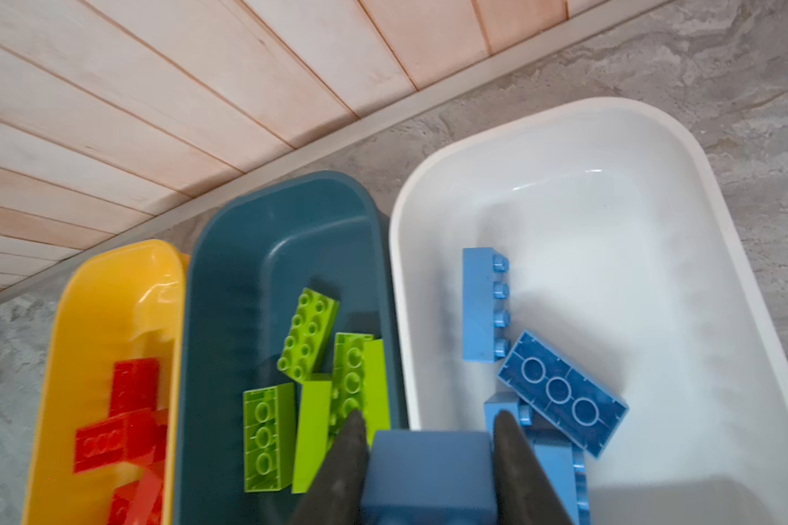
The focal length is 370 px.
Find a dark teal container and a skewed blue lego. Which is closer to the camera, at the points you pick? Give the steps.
Dark teal container: at (302, 234), depth: about 32.5 cm
Skewed blue lego: at (586, 411), depth: about 20.3 cm
Compare the depths: 20.3 < 32.5
Answer: skewed blue lego
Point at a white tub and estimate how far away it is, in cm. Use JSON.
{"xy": [586, 188], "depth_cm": 24.7}
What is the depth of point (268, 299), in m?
0.321
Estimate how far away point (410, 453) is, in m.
0.083
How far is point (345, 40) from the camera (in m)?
0.285
